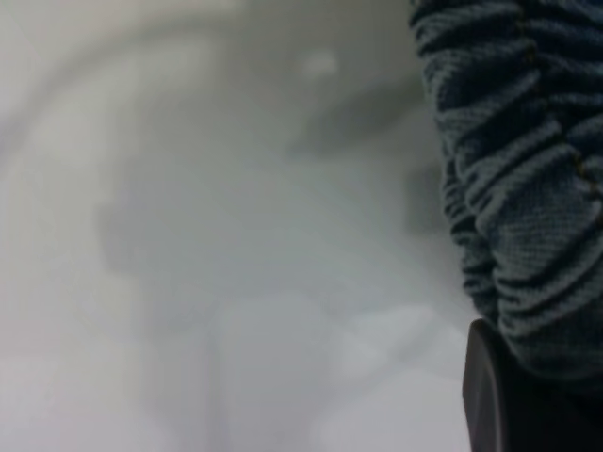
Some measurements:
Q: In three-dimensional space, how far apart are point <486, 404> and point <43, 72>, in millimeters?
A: About 166 mm.
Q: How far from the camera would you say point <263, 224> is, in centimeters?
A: 21.1 cm, roughly.
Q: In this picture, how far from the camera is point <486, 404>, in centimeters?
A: Maybe 11.0 cm.
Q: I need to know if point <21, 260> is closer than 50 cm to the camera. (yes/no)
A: Yes
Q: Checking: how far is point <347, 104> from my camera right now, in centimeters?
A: It's 20.1 cm away.
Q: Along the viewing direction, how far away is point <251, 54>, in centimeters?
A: That's 19.4 cm.
